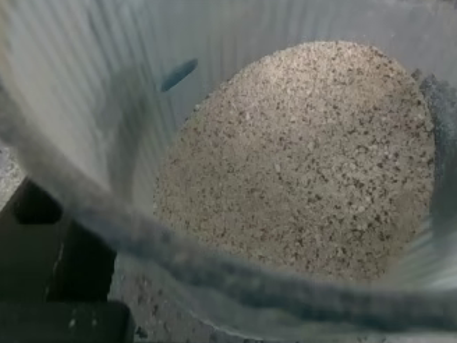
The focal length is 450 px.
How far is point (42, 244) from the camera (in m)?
0.076
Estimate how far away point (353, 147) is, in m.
0.150
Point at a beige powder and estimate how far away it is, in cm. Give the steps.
Pixel: (296, 172)
Edges: (185, 123), (432, 182)
Span in the image = √((432 - 185)² + (182 - 123)²) = 254 px
Real span ≈ 8.4 cm
Distance from the camera = focal length × real span / span in the image = 450 × 8.4 / 254 = 14.9 cm
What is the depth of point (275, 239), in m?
0.139
